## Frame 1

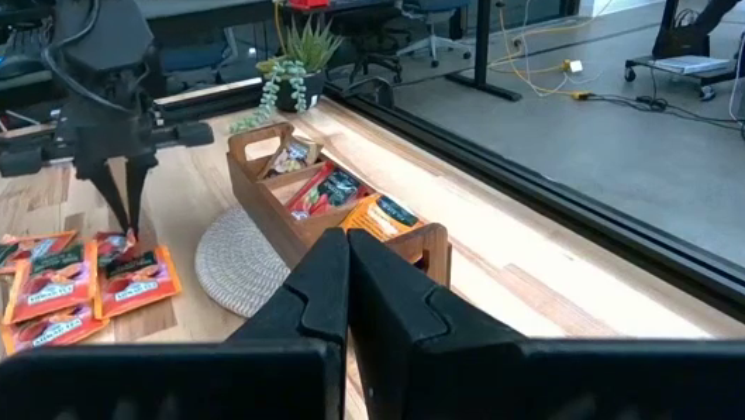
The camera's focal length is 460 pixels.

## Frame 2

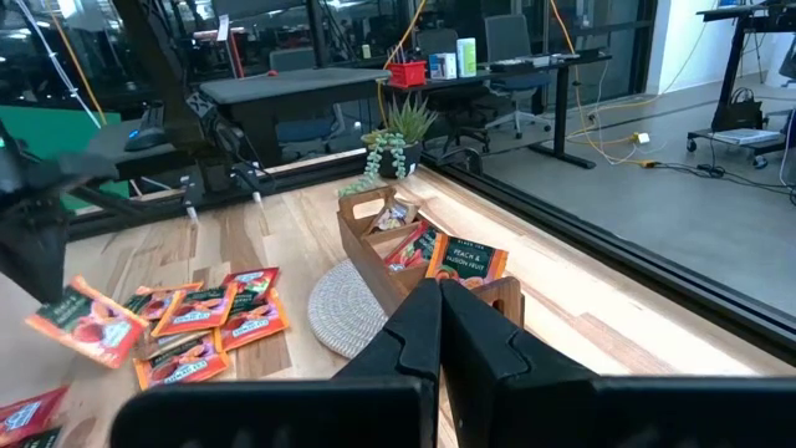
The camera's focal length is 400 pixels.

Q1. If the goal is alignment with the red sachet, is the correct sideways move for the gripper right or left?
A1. left

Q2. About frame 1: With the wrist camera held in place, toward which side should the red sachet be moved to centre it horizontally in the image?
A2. right

